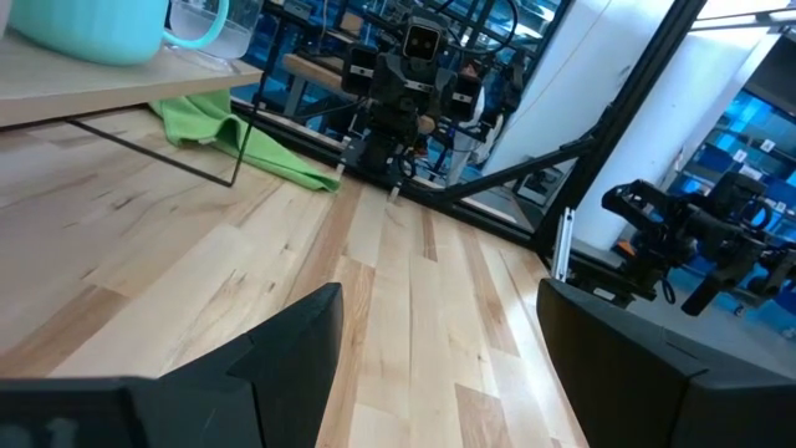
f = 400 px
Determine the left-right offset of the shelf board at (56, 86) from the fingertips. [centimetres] My estimate is 17.5 cm to the left.
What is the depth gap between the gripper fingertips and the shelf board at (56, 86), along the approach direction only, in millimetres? It's 105 mm.
